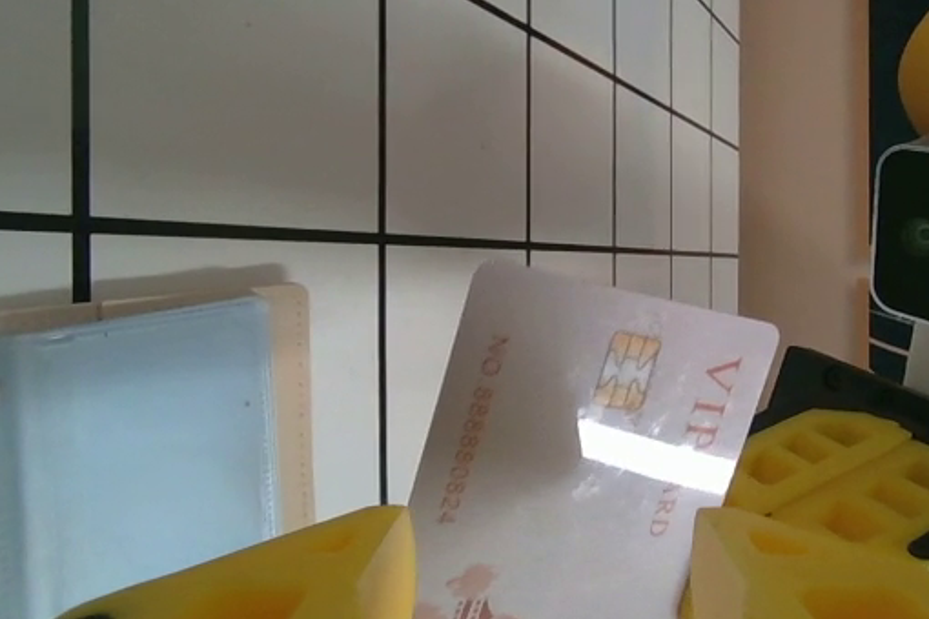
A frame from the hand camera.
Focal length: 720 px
horizontal and vertical end effector correction for the white card (centimeters; positive means right and down): (0.6, -0.9)
gripper tip distance to the card holder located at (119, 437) (centimeters): 11.6
end effector approach distance the white card (centimeters): 1.4
